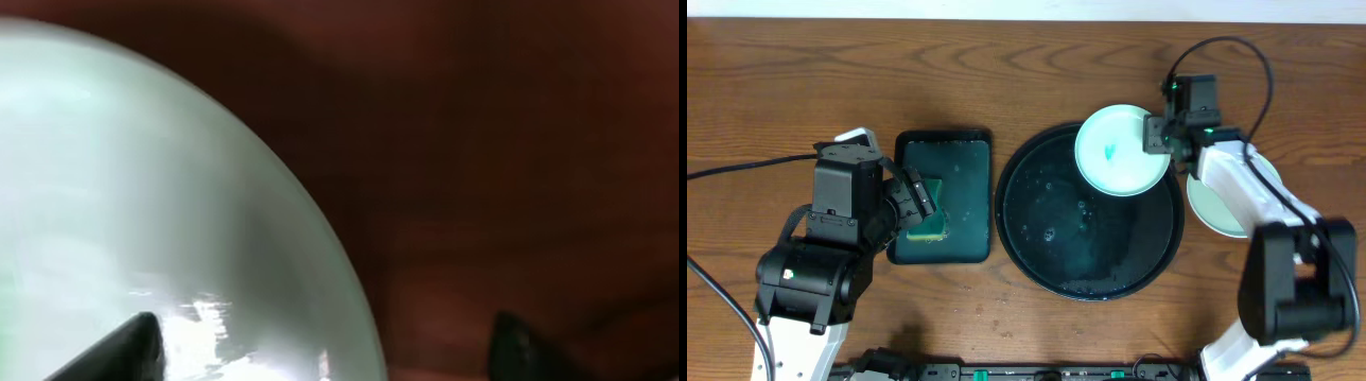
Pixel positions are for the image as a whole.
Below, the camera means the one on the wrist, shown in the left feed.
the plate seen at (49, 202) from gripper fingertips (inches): 4
